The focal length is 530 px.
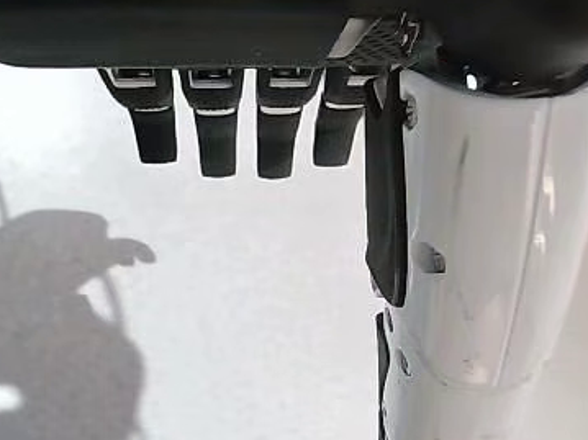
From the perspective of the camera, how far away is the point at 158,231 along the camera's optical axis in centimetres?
41.0

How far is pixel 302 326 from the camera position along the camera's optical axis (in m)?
0.472

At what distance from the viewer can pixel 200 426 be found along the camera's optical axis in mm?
393

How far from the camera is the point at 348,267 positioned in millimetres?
522

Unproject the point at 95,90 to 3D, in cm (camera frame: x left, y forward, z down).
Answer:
(15.4, 40.2, -10.1)

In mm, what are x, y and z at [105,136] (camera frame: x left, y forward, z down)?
(145, 400, -65)

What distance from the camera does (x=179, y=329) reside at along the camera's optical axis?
40.1 centimetres

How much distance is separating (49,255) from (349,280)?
276 millimetres

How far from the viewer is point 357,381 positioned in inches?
19.50

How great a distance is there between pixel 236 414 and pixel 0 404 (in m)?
0.169

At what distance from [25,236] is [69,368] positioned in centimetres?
9.4

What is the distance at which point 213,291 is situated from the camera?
0.428m

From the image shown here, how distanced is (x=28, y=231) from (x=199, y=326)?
144 millimetres

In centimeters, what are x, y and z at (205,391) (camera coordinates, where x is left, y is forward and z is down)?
(6.7, 40.1, 13.0)

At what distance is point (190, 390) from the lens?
395mm

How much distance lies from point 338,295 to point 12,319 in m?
0.282

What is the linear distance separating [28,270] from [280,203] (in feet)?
0.737

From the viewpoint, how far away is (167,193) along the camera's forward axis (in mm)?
422
